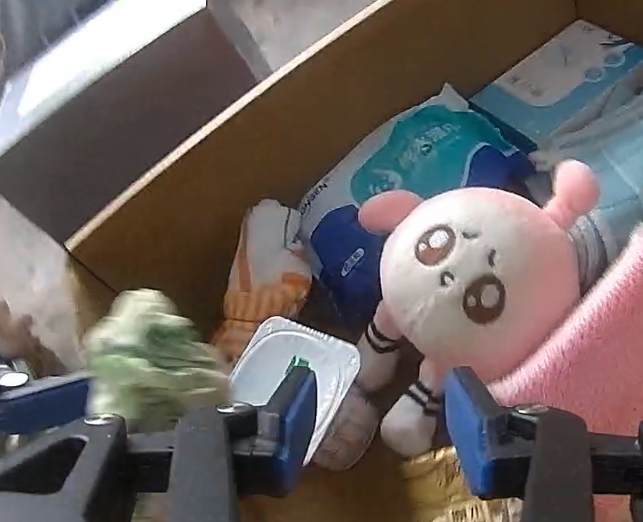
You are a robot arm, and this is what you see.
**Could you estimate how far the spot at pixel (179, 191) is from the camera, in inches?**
13.7 in

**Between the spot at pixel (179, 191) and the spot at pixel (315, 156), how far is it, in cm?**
8.5 cm

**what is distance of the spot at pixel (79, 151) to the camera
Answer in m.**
1.069 m

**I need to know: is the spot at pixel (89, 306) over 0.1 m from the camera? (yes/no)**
yes

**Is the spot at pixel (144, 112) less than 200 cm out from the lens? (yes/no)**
yes

